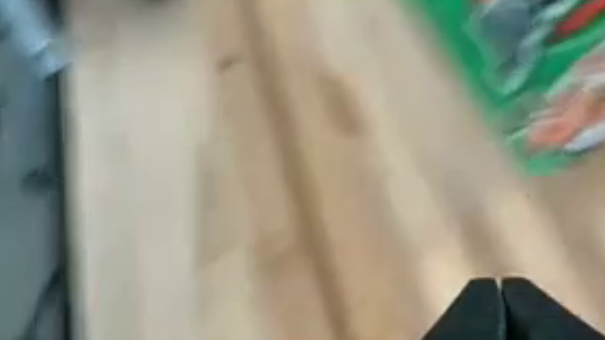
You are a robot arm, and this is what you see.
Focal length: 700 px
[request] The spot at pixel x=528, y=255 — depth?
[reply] Close to 19.9 cm.
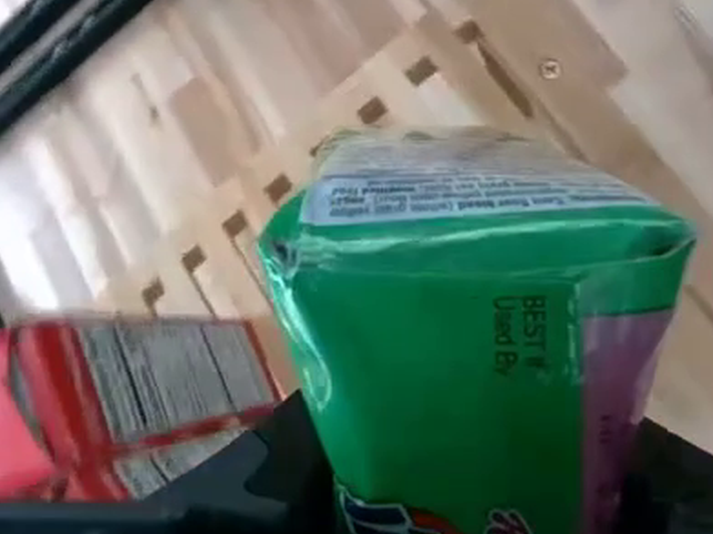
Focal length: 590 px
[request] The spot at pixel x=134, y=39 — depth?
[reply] Close to 53.7 cm.
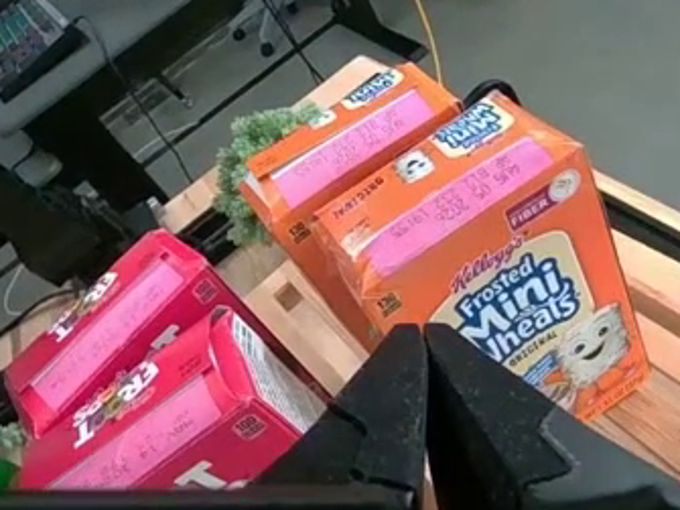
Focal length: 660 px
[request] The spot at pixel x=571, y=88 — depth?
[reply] Close to 187.5 cm.
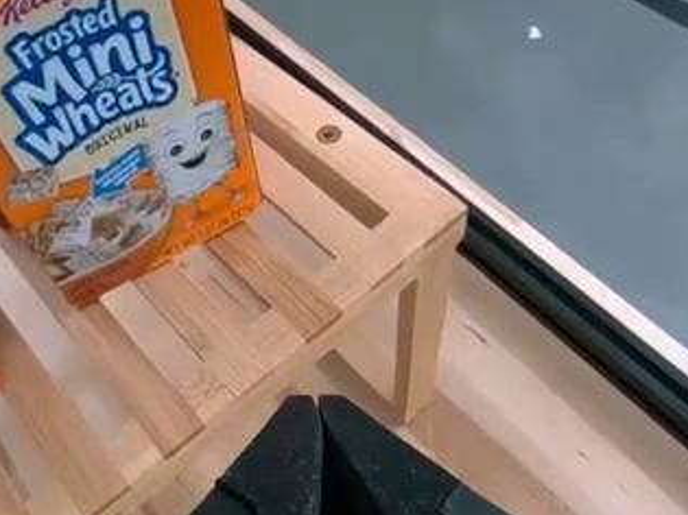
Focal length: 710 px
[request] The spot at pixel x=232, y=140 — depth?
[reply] Close to 20.9 cm.
